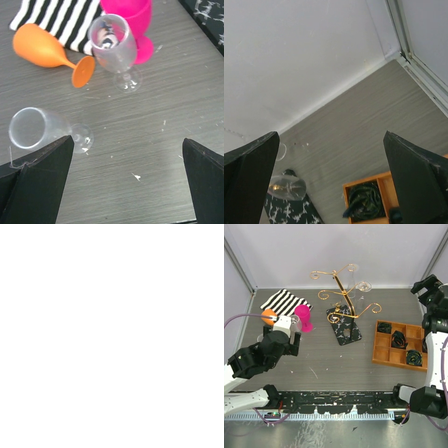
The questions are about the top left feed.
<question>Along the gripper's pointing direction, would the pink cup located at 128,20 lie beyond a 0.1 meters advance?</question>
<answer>Yes</answer>
